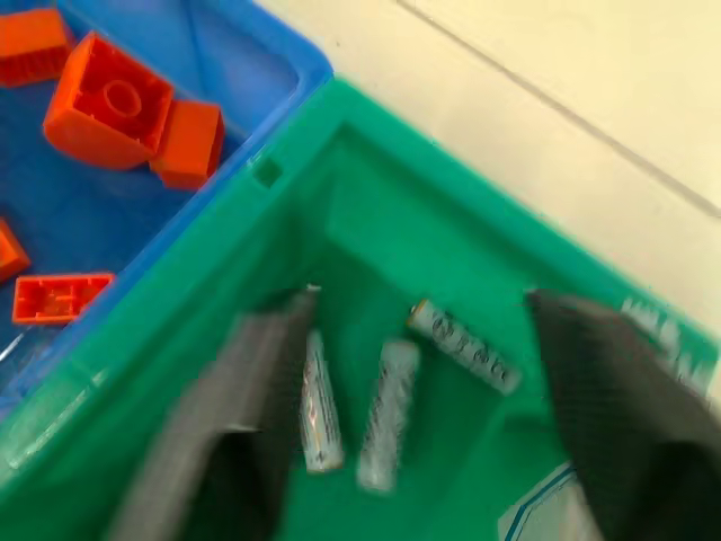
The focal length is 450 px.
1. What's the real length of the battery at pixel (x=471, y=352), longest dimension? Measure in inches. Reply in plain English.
Tip to tip, the battery at pixel (x=471, y=352) measures about 2.1 inches.
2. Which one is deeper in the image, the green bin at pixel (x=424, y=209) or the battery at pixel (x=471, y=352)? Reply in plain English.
Of the two, the battery at pixel (x=471, y=352) and the green bin at pixel (x=424, y=209), the farther is the battery.
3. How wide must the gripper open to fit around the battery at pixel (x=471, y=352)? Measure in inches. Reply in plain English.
Edge to edge, the battery at pixel (x=471, y=352) spans 0.5 inches.
